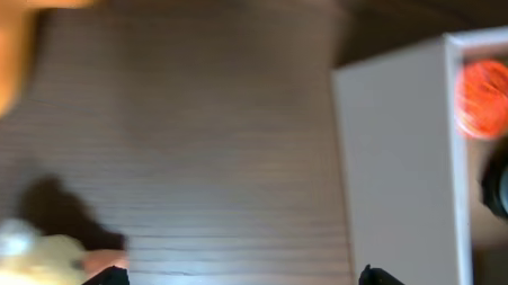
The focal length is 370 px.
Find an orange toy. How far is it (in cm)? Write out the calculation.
Pixel: (487, 90)
Endpoints: (488, 61), (488, 137)
Size in the image = 137 - 61 = 76 px
True size ≈ 5.2 cm
Distance from the camera = focal length · true size / size in the image = 370 · 5.2 / 76 = 25.3 cm
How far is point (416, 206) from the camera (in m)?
0.182
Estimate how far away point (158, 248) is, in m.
0.226
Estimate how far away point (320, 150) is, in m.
0.245
